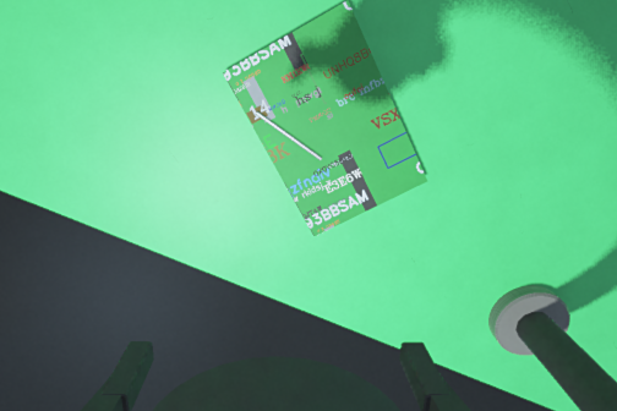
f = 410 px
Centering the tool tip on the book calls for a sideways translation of 5.3 cm right.
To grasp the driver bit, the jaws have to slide right.
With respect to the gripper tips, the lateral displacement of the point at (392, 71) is 11.7 cm right.
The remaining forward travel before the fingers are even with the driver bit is 28.9 cm.
